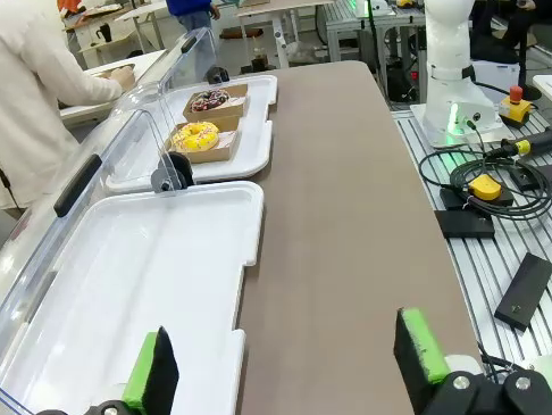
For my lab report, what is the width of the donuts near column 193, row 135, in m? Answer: Maybe 0.095 metres.
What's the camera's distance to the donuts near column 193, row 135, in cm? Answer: Looks like 79.4 centimetres.
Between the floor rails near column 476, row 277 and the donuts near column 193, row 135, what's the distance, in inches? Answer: Roughly 22.8 inches in a straight line.
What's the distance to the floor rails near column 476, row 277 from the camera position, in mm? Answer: I'd estimate 598 millimetres.
